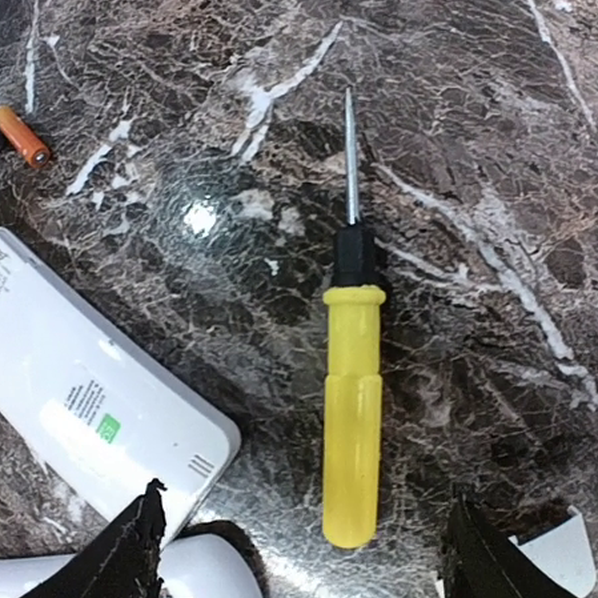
How much does the wrist need to advance for the fingertips to be even with the screwdriver at pixel [356, 297] (cm)? Reply in plain English.
Around 5.4 cm to go.

What vertical offset, in the gripper frame, lies between the screwdriver at pixel [356, 297] and the gripper's approach axis (cm)? Reply in plain English.
Just 3.0 cm up.

Compared with the jaws, is the screwdriver at pixel [356, 297] on the left or the right? Reply in plain English.
My answer: right.

